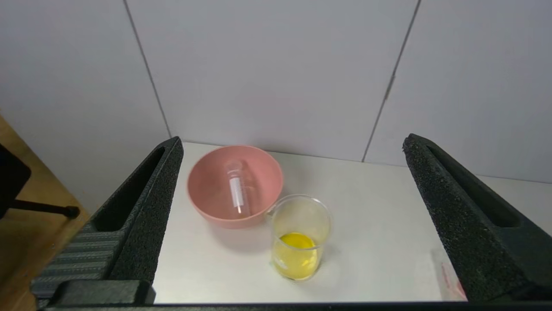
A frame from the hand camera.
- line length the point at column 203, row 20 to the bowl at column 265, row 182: 26.9 centimeters.
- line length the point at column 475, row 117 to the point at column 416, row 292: 28.7 centimeters.
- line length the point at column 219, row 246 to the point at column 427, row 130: 39.8 centimeters.
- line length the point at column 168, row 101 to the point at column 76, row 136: 28.5 centimeters.
